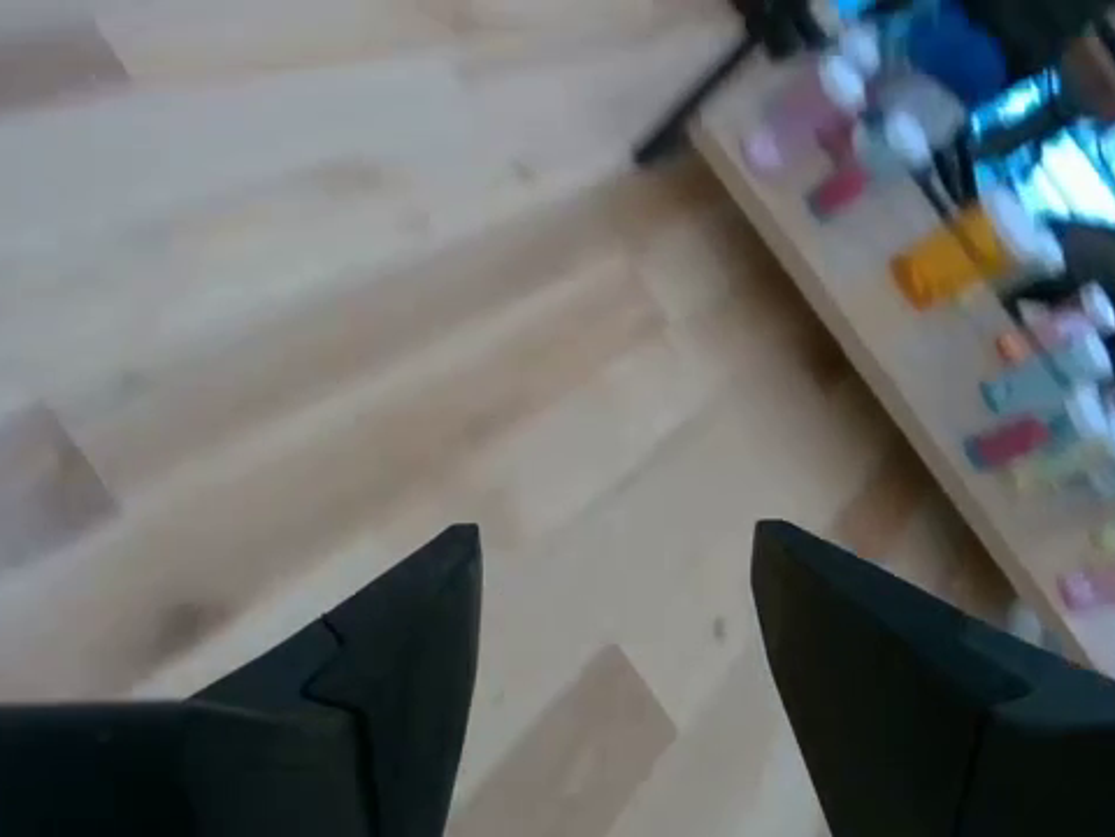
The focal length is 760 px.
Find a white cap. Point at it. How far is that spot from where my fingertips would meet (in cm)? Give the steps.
Where the fingertips would meet: at (618, 557), depth ≈ 11.0 cm
White cap: at (844, 84), depth ≈ 36.2 cm
Ahead = object depth - fingertip depth = 36.2 - 11.0 = 25.2 cm
Right of the fingertips ≈ 13.3 cm
Down from the fingertips ≈ -18.4 cm
Straight-line distance = √(ahead² + right² + down²) = √(25.2² + 13.3² + (-18.4)²) = 33.9 cm
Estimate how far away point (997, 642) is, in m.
0.068
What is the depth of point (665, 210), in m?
0.422
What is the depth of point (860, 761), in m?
0.076
